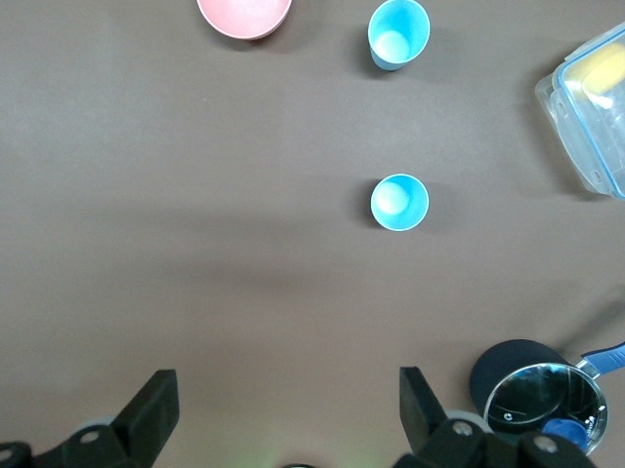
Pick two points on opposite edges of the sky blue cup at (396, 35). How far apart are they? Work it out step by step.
Physical size: about 8.2 cm
Edge pixels: (368, 35), (429, 35)
Size in the image = 429 - 368 = 61 px
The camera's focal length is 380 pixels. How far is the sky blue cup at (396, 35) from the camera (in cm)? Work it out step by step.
Depth = focal length * physical size / size in the image = 380 * 8.2 / 61 = 51.1 cm
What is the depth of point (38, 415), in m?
0.71
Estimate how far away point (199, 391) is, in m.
0.67
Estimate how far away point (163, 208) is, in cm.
61.8
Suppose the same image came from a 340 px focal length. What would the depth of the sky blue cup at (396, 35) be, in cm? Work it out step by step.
Depth = focal length * physical size / size in the image = 340 * 8.2 / 61 = 45.7 cm
